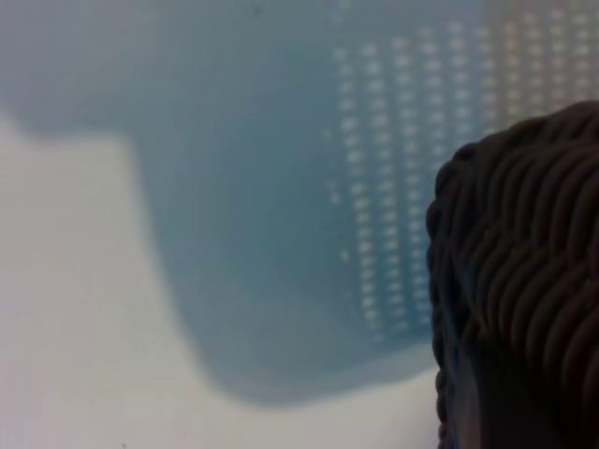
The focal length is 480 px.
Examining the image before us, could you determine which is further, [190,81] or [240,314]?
[240,314]

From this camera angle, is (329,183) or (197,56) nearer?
(197,56)

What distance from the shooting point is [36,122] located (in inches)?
5.48

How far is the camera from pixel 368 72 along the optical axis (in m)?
0.170

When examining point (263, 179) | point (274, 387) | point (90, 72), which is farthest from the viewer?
point (274, 387)

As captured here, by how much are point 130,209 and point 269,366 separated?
0.299 feet

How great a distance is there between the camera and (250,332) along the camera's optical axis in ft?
0.639

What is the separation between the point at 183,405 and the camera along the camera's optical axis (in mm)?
196

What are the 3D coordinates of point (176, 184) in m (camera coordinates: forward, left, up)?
(0.161, 0.043, 0.009)

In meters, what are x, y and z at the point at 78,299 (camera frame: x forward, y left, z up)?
(0.163, 0.076, -0.029)

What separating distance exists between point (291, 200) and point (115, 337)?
7.9cm

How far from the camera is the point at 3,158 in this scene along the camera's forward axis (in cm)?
13.9

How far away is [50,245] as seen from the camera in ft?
0.503

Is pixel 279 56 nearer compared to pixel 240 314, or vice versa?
pixel 279 56

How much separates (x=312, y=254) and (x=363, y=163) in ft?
0.133

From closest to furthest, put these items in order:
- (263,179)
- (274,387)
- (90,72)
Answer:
(90,72)
(263,179)
(274,387)

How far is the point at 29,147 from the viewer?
141mm

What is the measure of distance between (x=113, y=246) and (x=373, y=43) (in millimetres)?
111

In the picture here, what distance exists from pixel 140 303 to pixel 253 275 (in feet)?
0.135

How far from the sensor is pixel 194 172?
16.1 centimetres

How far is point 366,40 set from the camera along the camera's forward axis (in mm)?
166

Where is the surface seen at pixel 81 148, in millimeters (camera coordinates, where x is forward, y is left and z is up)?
(146, 67, 19)

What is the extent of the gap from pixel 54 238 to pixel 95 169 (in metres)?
0.026
